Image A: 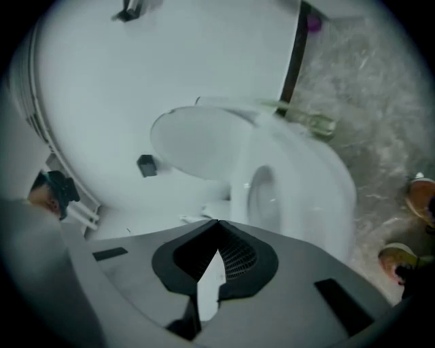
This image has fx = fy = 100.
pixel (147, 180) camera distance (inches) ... 38.3
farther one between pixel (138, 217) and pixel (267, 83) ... pixel (138, 217)
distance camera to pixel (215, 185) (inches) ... 44.1
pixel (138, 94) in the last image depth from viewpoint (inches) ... 17.6
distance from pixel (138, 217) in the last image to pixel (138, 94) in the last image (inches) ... 63.3
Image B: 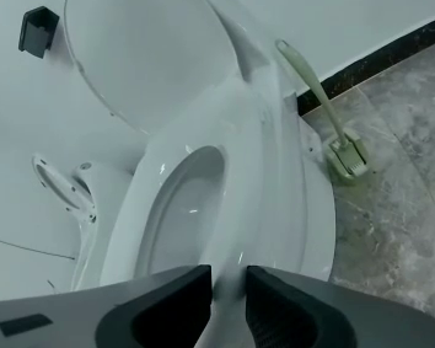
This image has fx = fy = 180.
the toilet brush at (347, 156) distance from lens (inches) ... 16.4
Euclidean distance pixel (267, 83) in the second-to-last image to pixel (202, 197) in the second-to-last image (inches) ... 50.4
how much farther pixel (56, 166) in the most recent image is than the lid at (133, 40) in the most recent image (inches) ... 13.0
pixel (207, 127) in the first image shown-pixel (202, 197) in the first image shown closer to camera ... pixel (207, 127) in the first image shown
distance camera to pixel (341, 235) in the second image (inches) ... 15.9
